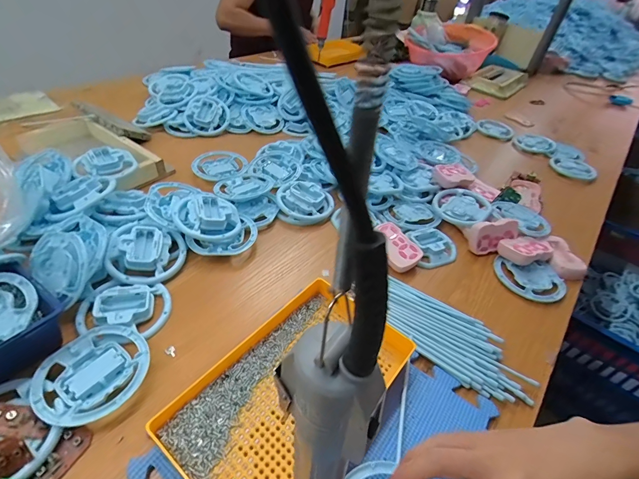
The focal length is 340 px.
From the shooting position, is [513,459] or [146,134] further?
[146,134]

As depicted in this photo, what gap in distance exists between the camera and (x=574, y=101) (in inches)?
51.90

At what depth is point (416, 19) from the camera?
1416 mm

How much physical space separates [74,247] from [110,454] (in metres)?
0.237

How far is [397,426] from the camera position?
0.348m

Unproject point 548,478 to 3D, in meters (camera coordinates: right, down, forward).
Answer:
(0.159, 0.165, 0.233)

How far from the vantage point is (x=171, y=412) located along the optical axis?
318 millimetres

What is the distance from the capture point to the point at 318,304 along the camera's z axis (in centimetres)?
44.2

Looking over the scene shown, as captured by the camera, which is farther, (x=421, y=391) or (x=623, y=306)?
(x=623, y=306)

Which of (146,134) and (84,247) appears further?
(146,134)

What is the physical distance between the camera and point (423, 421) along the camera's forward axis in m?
0.362

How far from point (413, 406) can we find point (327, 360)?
11.87 inches

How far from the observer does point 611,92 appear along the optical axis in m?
1.440

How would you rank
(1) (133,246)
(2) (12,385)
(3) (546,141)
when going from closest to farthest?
(2) (12,385) → (1) (133,246) → (3) (546,141)

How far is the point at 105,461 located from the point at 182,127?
0.674 m

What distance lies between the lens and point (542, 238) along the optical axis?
0.603 metres

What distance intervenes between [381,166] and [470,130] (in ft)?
1.428

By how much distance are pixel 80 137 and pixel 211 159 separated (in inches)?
10.05

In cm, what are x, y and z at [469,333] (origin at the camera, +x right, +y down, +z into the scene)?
(19.7, 12.3, 44.3)

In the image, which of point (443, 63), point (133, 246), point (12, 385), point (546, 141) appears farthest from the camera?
point (443, 63)

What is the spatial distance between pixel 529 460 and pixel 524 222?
46.7 centimetres

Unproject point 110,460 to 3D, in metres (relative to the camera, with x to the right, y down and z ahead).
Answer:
(-0.195, 0.207, 0.316)

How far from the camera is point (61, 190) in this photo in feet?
1.635
